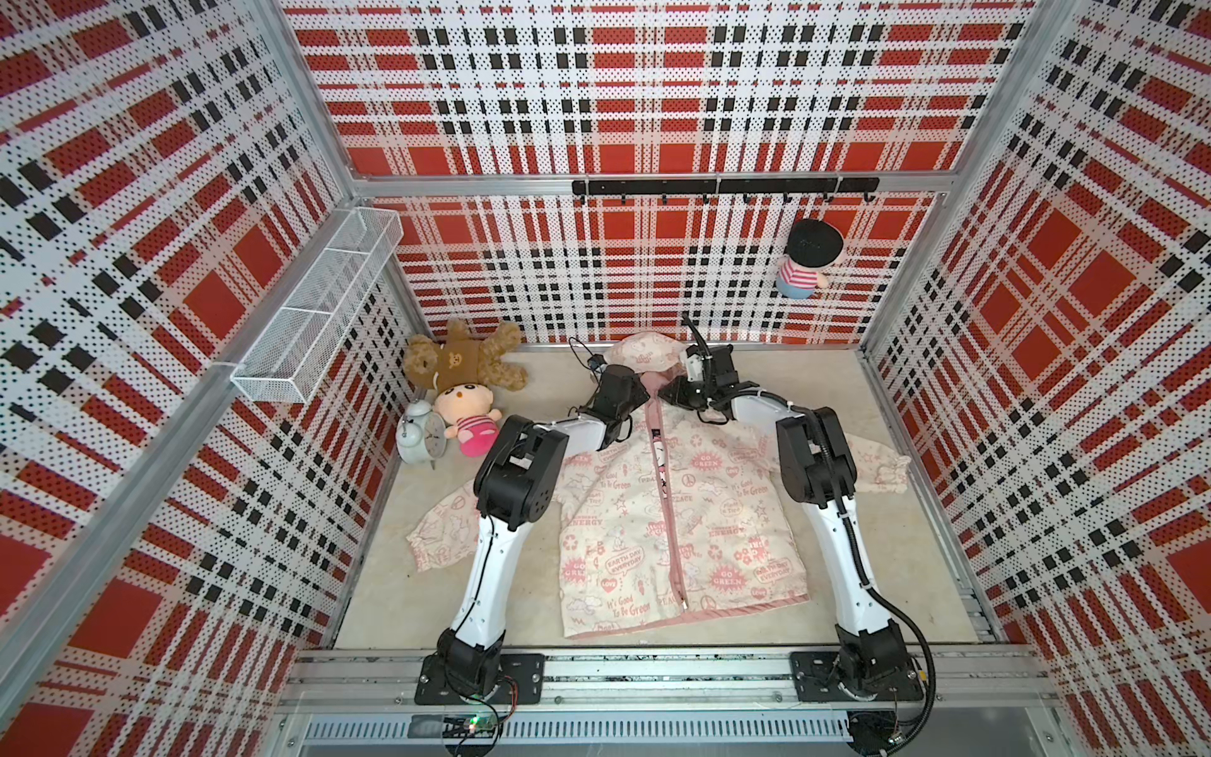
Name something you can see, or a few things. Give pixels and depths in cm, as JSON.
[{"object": "white wire mesh basket", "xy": [287, 361], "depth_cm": 69.5}, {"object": "blue striped hanging doll", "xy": [813, 245], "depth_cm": 94.0}, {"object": "brown teddy bear", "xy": [429, 363], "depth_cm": 107.5}, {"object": "pale blue alarm clock", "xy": [421, 434], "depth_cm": 93.0}, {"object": "aluminium base rail", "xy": [376, 686], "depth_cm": 76.1}, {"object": "black hook rail", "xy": [870, 187], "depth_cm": 90.3}]
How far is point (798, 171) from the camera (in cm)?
91.5
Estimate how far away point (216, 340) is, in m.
0.632
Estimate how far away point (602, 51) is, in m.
0.757
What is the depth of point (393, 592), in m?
0.834
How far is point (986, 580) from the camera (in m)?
0.879
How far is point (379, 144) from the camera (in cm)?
86.8
